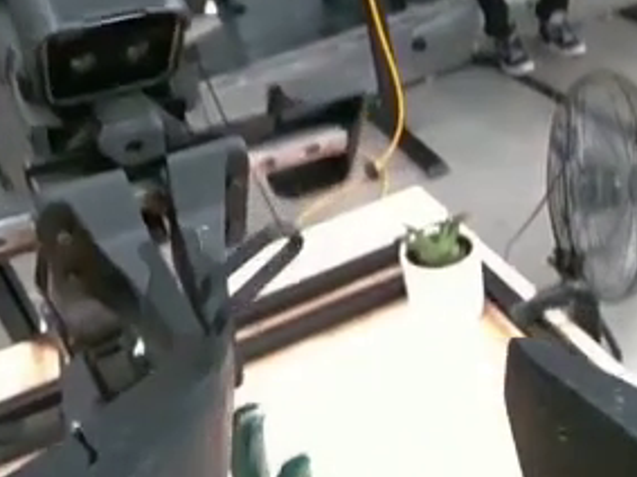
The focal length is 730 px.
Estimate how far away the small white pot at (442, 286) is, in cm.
70.1
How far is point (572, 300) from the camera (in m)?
0.678
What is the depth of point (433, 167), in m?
2.612
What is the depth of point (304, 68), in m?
3.579
